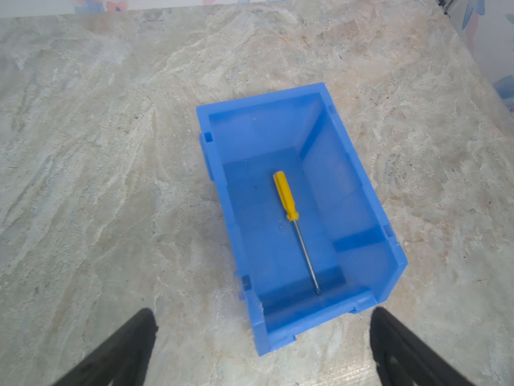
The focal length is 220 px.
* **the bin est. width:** 15 cm.
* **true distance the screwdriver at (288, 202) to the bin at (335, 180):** 7 cm.
